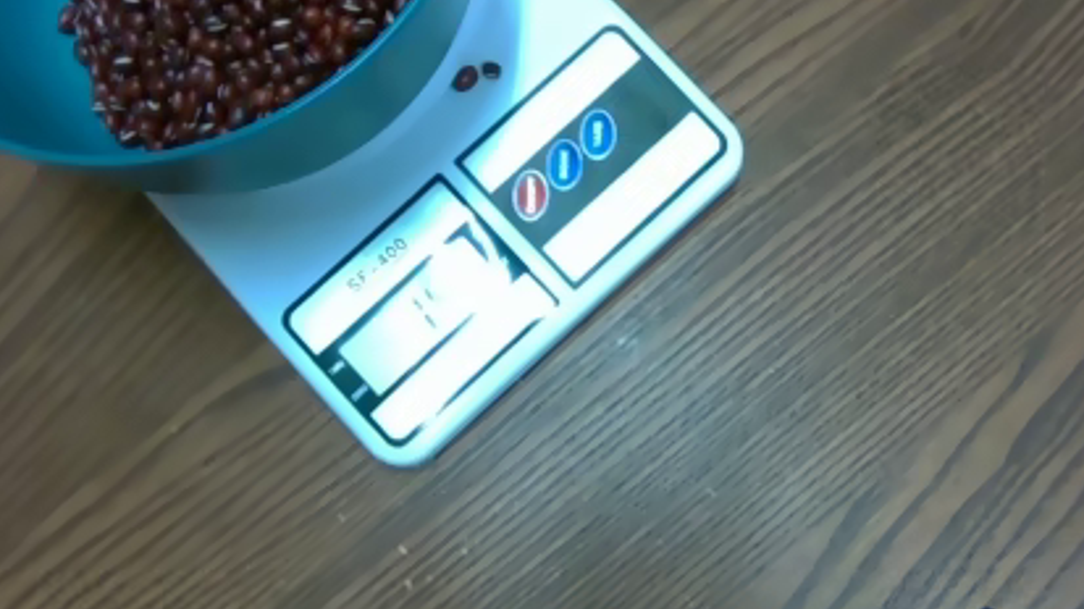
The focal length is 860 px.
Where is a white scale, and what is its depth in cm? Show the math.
Position in the image: (421, 263)
Edge pixels: (273, 343), (634, 22)
Size in pixels = √((634 − 273)² + (343 − 22)²) = 483 px
Real size ≈ 15.2 cm
Depth = focal length × real size / size in pixels = 860 × 15.2 / 483 = 27.1 cm
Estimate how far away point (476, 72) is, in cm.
26.9
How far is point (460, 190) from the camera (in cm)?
26.6
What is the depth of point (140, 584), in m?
0.28
